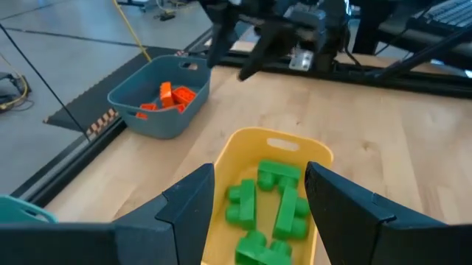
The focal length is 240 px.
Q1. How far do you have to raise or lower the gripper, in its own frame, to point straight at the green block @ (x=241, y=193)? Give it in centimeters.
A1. down by 13.5 centimeters

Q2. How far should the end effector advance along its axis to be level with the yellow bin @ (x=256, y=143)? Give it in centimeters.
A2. 24.9 centimeters

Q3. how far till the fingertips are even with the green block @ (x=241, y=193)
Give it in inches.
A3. 7.4 inches

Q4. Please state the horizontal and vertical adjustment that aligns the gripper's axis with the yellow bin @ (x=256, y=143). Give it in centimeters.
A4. right by 1.7 centimeters, down by 8.5 centimeters

